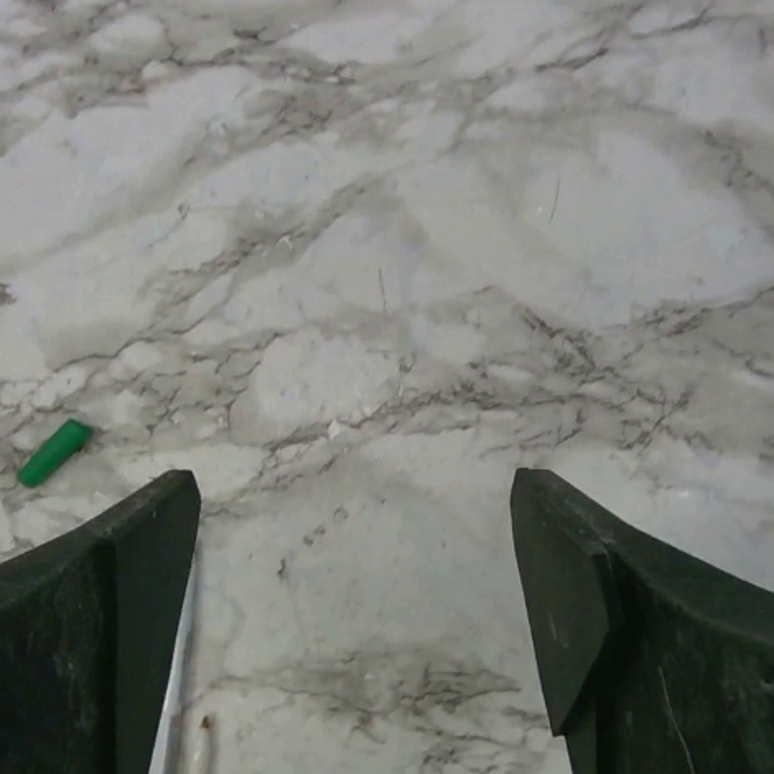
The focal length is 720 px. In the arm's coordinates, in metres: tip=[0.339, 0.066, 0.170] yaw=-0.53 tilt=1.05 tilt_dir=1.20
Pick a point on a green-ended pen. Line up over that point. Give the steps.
Green-ended pen: pixel (66, 440)
Spot straight below the gripper: (468, 491)
Error right in the image ≈ -0.190 m
Error up in the image ≈ 0.025 m
Image right, in the arm's axes = (cos(yaw), sin(yaw)) = (cos(-0.53), sin(-0.53)) = (0.863, -0.506)
Image up, in the arm's axes = (-sin(yaw), cos(yaw)) = (0.506, 0.863)
Move = error right × image right + error up × image up = -0.190 × (0.863, -0.506) + 0.025 × (0.506, 0.863) = (-0.151, 0.118) m
Goal = tip + move = (0.339, 0.066) + (-0.151, 0.118) = (0.188, 0.184) m
Length of the move = √((-0.151)² + 0.118²) = 0.192 m
Lined up before moving (within 0.02 m)? 0.192 ≥ 0.02, so no
